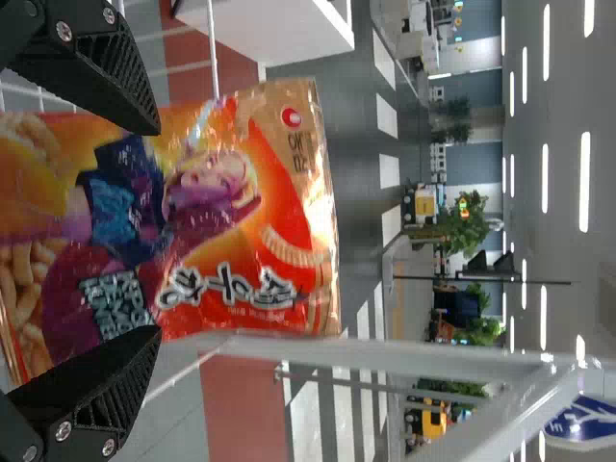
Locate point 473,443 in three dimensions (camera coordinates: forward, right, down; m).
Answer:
(0.143, 0.061, 0.082)

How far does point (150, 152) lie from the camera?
19.9cm

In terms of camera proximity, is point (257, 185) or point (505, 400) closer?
point (505, 400)

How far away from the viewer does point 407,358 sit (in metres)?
0.231

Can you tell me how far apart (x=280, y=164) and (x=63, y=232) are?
0.121 metres

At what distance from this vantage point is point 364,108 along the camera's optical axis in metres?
4.971

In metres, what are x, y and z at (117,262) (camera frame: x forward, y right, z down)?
(0.205, -0.106, 0.018)

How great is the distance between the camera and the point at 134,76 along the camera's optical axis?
0.123 metres

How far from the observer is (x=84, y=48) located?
10.0 centimetres

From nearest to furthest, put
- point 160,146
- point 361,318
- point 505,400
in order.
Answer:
1. point 505,400
2. point 160,146
3. point 361,318

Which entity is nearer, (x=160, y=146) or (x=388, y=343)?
(x=160, y=146)

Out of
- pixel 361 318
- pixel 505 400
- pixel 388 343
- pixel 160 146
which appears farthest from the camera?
pixel 361 318

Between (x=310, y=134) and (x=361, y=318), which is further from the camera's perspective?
(x=361, y=318)

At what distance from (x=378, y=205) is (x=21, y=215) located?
17.846 ft

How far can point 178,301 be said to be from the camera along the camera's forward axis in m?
0.227

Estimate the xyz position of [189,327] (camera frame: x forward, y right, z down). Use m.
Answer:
(0.243, -0.079, 0.064)

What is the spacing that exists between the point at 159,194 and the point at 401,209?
274.60 inches

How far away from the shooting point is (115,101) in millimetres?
122

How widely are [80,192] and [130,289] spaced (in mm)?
59

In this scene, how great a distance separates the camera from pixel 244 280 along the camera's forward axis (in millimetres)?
225

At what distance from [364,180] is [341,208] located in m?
0.931

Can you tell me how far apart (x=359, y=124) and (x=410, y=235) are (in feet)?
9.574

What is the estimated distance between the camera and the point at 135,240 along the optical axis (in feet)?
0.665
